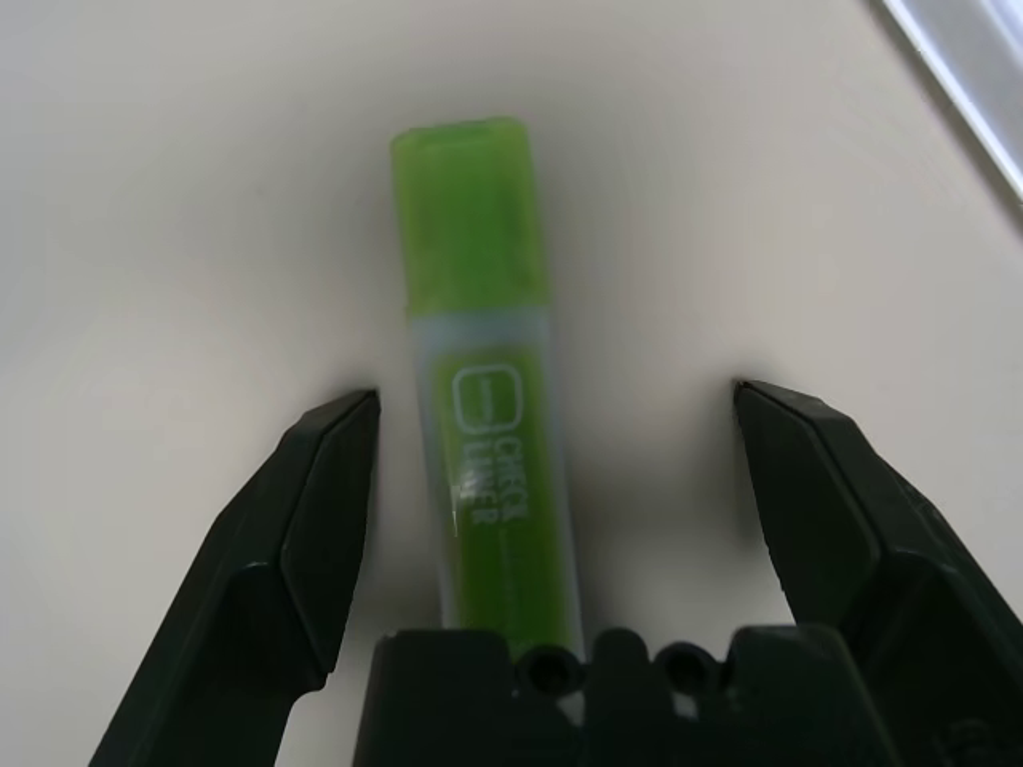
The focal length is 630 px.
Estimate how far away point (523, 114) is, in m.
0.117
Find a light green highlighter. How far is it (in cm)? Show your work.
Pixel: (464, 176)
Opposite edges: (420, 399), (552, 385)
Apparent span = √((552 - 420)² + (399 - 385)²) = 133 px
Actual span ≈ 2.4 cm
Depth = focal length × actual span / apparent span = 630 × 2.4 / 133 = 11.4 cm
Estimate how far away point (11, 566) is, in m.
0.119
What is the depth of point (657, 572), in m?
0.118
